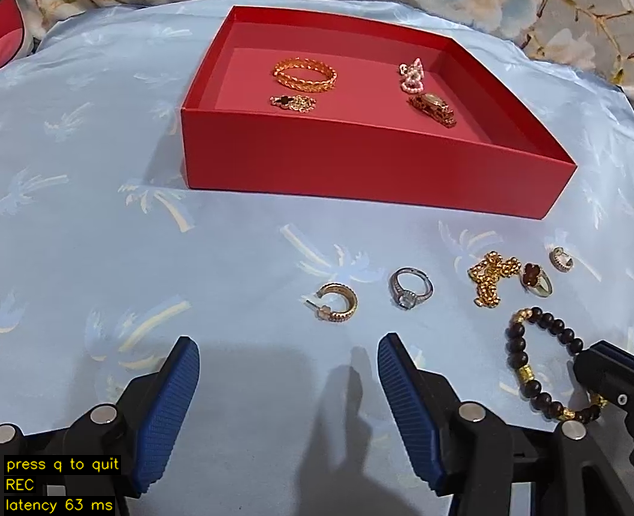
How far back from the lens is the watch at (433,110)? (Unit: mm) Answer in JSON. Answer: {"result_mm": 290}
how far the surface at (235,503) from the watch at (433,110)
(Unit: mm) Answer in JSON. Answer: {"result_mm": 309}
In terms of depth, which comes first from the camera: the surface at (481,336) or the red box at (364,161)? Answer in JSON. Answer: {"result": "surface at (481,336)"}
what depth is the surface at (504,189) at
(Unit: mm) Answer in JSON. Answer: {"result_mm": 203}
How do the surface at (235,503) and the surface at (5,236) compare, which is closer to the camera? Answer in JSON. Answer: {"result": "surface at (235,503)"}
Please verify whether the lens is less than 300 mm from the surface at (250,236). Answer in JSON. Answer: {"result": true}
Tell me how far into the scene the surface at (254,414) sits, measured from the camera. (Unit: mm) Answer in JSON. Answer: {"result_mm": 120}
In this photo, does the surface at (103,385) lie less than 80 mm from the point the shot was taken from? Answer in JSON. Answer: {"result": false}
